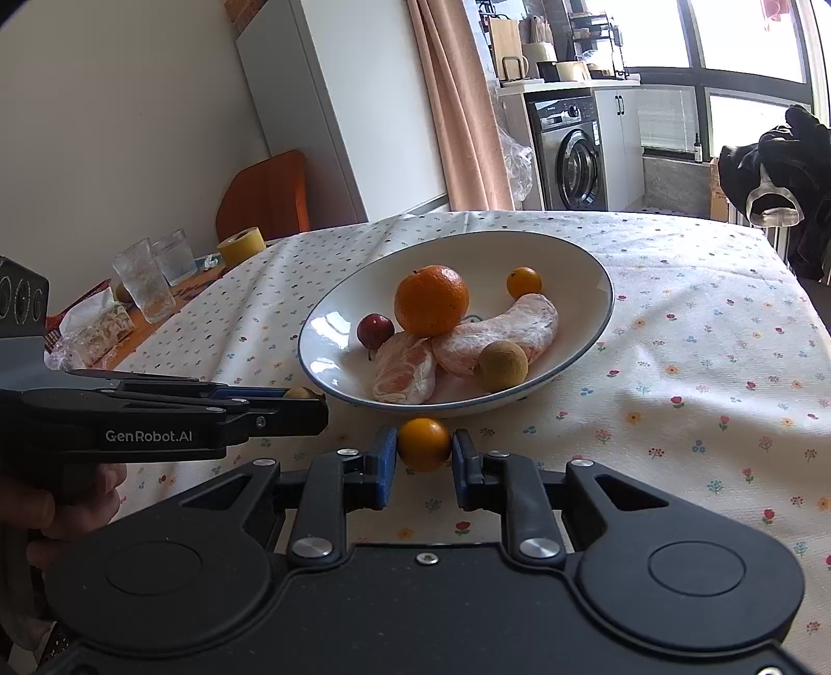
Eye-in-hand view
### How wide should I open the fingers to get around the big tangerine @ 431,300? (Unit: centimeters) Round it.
4

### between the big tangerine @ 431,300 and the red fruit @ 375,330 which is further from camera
red fruit

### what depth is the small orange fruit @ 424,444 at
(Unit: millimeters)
124

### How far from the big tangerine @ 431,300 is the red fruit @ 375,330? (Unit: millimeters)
65

